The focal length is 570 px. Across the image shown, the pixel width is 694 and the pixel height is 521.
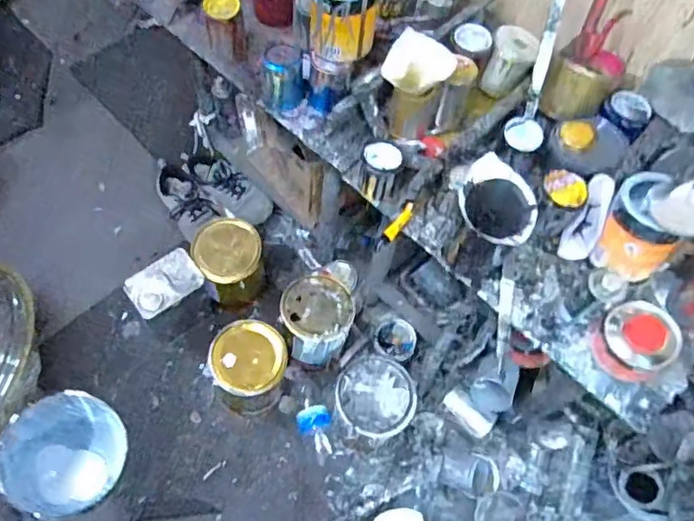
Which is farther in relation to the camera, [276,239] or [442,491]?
[276,239]

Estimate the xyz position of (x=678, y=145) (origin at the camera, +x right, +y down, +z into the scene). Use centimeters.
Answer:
(52.7, -18.4, 95.3)

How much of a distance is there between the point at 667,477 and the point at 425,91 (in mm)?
815

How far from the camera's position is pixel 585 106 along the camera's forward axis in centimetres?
95.6

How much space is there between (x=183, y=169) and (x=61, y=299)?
645 mm

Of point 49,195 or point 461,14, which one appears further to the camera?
point 49,195

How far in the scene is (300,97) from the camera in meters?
1.01

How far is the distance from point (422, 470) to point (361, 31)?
876 millimetres

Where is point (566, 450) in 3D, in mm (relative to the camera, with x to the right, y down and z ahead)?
(446, 387, 1200)

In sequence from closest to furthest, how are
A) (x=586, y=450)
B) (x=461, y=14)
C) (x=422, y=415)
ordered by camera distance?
(x=461, y=14), (x=586, y=450), (x=422, y=415)

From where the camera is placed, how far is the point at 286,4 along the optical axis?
3.438 ft

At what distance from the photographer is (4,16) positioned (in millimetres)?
1789

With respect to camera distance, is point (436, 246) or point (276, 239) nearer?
point (436, 246)

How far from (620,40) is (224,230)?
851 mm

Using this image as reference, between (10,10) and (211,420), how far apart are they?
4.875ft

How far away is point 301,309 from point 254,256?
15.8cm

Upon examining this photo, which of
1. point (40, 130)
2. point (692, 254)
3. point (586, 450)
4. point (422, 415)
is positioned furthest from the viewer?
point (40, 130)

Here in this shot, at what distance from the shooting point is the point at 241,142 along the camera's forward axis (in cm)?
145.2

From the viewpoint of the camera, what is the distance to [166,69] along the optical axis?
1.66 meters

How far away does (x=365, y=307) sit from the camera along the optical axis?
143.5 cm

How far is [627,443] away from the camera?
1.13 m

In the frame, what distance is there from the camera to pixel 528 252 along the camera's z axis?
37.14 inches

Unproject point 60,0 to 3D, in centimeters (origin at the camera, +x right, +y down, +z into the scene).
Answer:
(-93.3, -84.7, 178.8)
